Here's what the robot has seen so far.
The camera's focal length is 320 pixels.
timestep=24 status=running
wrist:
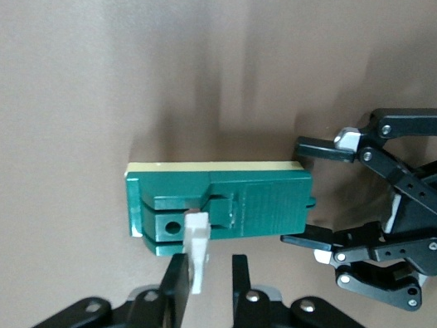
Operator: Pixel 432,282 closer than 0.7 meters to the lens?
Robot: yep
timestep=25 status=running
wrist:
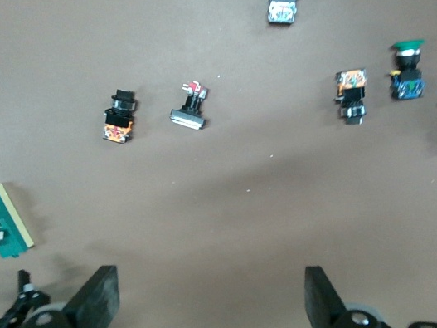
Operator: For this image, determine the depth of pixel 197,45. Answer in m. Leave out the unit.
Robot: 0.465
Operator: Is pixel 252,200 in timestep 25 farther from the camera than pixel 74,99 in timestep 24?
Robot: yep
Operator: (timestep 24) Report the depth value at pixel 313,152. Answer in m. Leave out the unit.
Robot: 0.208
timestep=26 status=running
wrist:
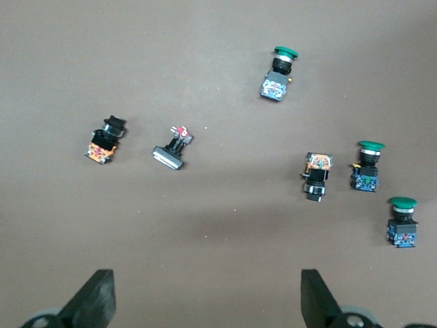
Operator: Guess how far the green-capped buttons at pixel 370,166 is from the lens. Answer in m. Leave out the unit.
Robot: 0.498
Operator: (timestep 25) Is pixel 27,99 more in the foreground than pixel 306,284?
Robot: nope
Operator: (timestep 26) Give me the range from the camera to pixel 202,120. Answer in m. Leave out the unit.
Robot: 0.521
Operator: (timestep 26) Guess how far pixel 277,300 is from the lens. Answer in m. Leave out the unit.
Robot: 0.554
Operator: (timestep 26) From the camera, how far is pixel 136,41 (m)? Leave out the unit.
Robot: 0.510
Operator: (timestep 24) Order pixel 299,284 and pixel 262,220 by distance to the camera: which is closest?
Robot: pixel 262,220
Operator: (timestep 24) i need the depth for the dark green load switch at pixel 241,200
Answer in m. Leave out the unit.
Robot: 0.202
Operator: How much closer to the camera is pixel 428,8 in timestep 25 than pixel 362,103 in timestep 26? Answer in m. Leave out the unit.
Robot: 0.077
